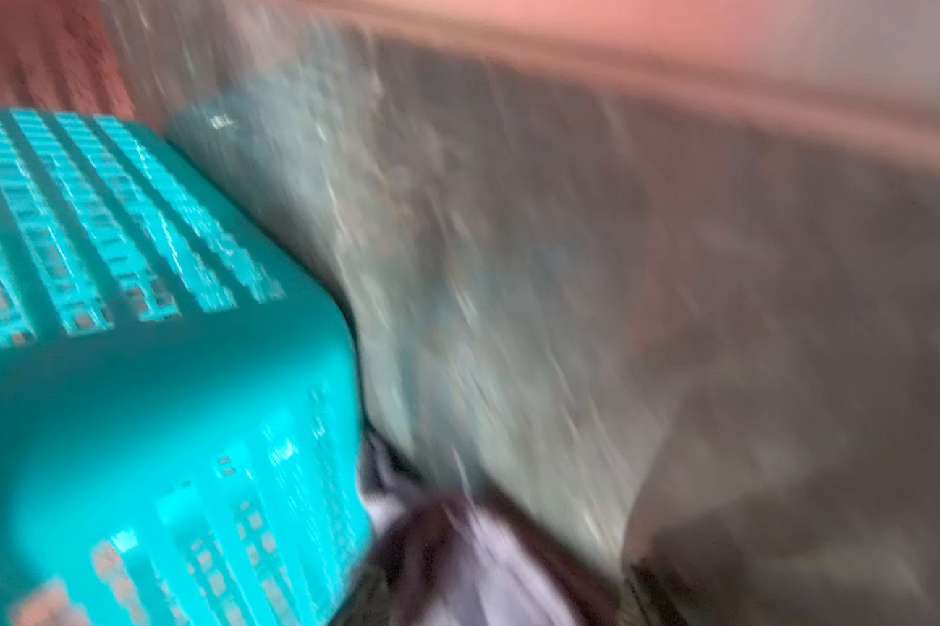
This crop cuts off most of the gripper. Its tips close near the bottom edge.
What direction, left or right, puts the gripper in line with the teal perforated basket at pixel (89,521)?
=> left
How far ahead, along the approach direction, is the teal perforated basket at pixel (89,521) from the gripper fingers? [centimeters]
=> 0.7
